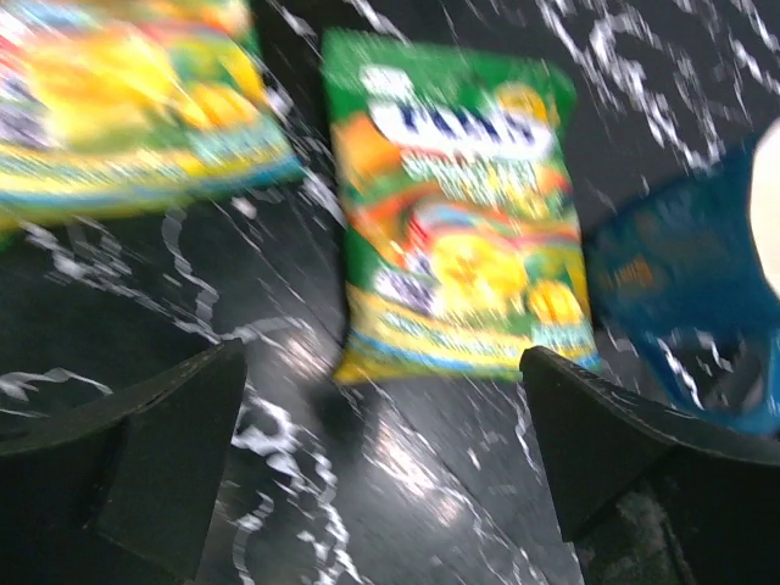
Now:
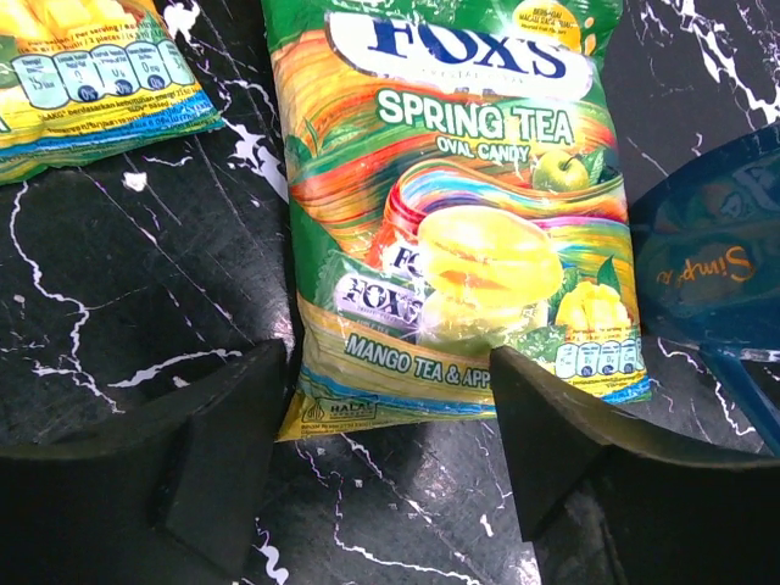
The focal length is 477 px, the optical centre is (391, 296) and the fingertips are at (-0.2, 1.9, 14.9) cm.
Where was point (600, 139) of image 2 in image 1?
[557, 185]
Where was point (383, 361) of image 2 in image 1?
[410, 330]
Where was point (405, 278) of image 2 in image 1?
[422, 276]
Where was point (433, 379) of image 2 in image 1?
[444, 344]
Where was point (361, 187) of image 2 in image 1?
[393, 216]
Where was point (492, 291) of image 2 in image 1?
[482, 287]
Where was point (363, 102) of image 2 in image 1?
[393, 161]
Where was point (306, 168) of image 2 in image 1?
[357, 204]
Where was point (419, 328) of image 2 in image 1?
[433, 309]
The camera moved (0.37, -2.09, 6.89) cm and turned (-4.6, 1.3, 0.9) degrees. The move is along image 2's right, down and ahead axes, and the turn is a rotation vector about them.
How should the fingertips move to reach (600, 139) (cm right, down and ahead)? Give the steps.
Same point in image 1: (557, 185)
Lens distortion: small
With the camera's turn undone = (557, 185) rotated by (4.6, -1.3, -0.9) degrees = (546, 142)
Shift in x = 546 - 600 = -54 px
Pixels from centre = 546 - 391 = 155 px
Depth = (focal length × move right - pixels from centre × move ahead) / shift = (477 × 0.37 - 155 × 6.89) / (-54) = (176.49 - 1067.95) / (-54) = -891.46 / (-54) = 16.5 cm
Right of the camera = (x - centre x) × depth / focal length = (600 - 391) × 16.5 / 477 = 7.2 cm
Down from the camera = (y - centre y) × depth / focal length = (139 - 296) × 16.5 / 477 = -5.4 cm
Offset = (right, down, depth) - fingertips = (7.2, -5.4, 16.5) - (-0.2, 1.9, 14.9) = (7.4, -7.3, 1.6) cm
Is that point where the fingertips would close? no
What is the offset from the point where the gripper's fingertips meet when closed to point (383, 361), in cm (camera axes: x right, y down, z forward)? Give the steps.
Same point in image 1: (410, 330)
Lens distortion: small
With the camera's turn undone = (410, 330) rotated by (4.6, -1.3, -0.9) degrees = (399, 291)
Shift in y = 291 - 361 = -70 px
Pixels from centre = 291 - 296 = -5 px
Depth = (focal length × move down - pixels from centre × move ahead) / shift = (477 × (-2.09) - (-5) × 6.89) / (-70) = (-996.93 - (-34.45)) / (-70) = -962.48 / (-70) = 13.7 cm
Right of the camera = (x - centre x) × depth / focal length = (383 - 391) × 13.7 / 477 = -0.2 cm
Down from the camera = (y - centre y) × depth / focal length = (361 - 296) × 13.7 / 477 = 1.9 cm
Offset = (right, down, depth) - fingertips = (-0.2, 1.9, 13.7) - (-0.2, 1.9, 14.9) = (0.0, 0.0, -1.2) cm
Is that point where the fingertips would close? yes
